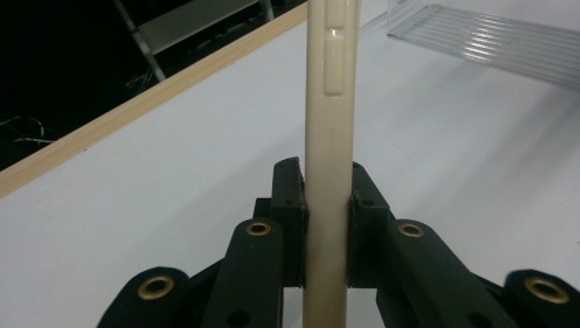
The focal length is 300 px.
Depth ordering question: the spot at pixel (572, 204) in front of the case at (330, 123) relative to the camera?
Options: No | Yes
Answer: No
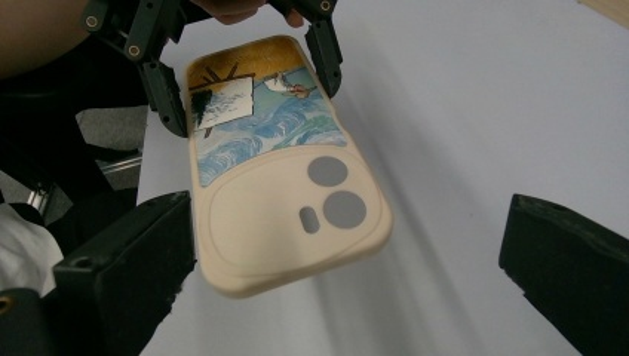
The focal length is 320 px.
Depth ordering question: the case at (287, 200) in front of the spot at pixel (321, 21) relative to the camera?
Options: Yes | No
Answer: Yes
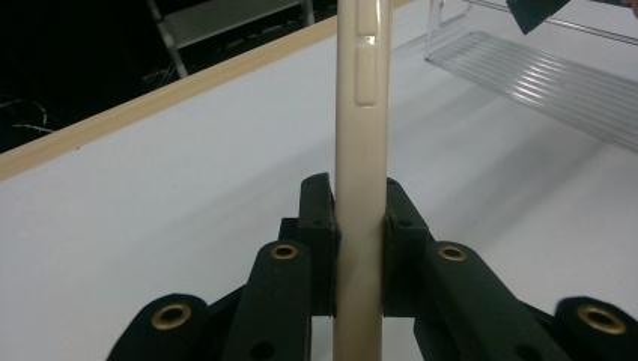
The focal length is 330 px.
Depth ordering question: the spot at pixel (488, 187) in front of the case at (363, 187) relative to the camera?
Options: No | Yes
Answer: No
